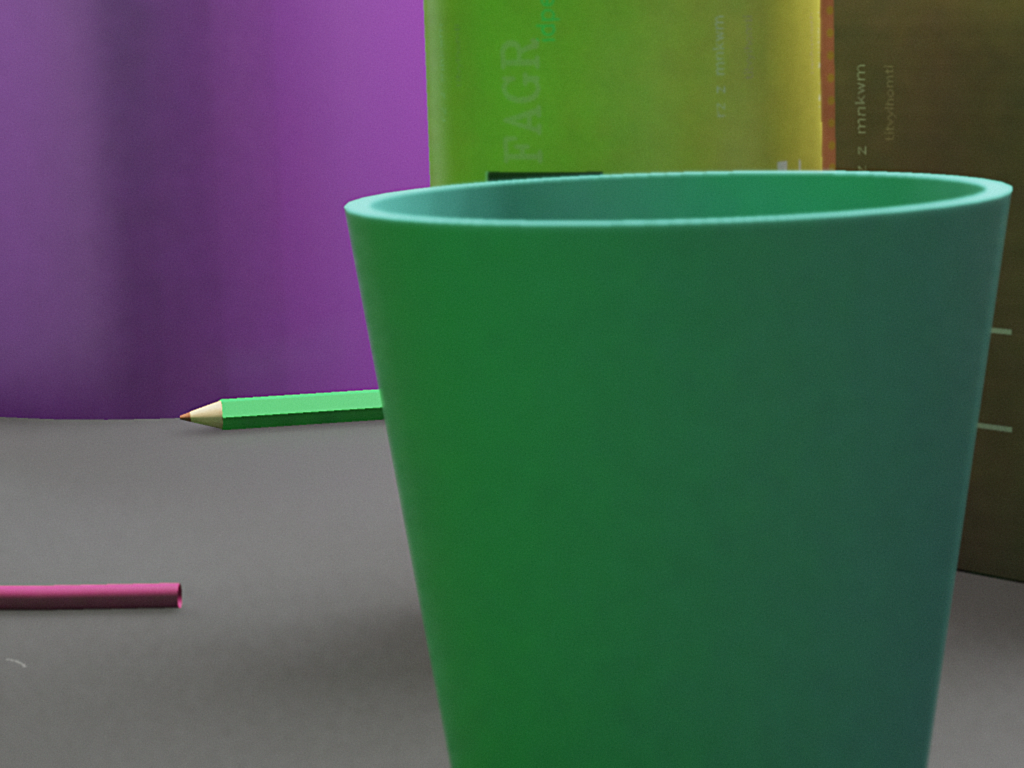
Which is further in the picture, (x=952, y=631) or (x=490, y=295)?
(x=952, y=631)

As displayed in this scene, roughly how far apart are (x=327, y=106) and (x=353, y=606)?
0.842ft

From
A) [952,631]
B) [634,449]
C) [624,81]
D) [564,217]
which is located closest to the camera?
[634,449]

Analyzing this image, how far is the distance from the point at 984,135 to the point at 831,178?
125mm

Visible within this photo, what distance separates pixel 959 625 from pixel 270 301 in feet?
0.99

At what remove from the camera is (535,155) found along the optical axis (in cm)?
42.1

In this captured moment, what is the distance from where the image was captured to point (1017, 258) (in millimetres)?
468

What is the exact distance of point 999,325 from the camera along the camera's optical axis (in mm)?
473

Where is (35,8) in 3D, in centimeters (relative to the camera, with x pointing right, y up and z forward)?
(-12.8, 10.1, 69.1)

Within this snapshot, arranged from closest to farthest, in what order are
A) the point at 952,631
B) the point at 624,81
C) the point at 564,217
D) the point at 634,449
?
the point at 634,449 < the point at 564,217 < the point at 624,81 < the point at 952,631

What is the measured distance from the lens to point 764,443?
291 millimetres

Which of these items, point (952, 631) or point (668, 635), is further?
point (952, 631)

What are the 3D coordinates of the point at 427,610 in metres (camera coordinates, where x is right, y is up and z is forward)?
(-0.011, -0.028, 0.322)

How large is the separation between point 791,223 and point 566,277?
0.03m

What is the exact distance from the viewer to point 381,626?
46.0 centimetres

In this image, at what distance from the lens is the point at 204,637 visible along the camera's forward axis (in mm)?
456

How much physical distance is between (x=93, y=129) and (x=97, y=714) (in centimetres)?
31.4

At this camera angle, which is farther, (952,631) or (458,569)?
(952,631)

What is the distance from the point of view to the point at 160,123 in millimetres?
692

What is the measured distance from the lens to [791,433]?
0.29m

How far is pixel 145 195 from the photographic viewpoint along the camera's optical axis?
27.39 inches

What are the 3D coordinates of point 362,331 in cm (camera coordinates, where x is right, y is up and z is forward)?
(-4.2, 1.5, 71.9)

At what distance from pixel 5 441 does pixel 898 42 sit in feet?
0.96
